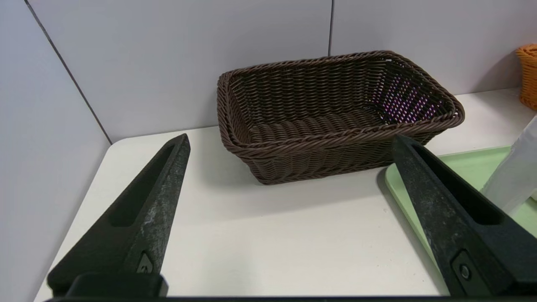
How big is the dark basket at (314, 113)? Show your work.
Real size: about 29.4 cm
Edge pixels: (220, 130), (455, 98)
Size in the image = sqrt((455 - 220)^2 + (130 - 98)^2) = 237 px
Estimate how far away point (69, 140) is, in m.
0.390
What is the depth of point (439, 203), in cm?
8.4
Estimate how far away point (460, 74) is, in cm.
49.5
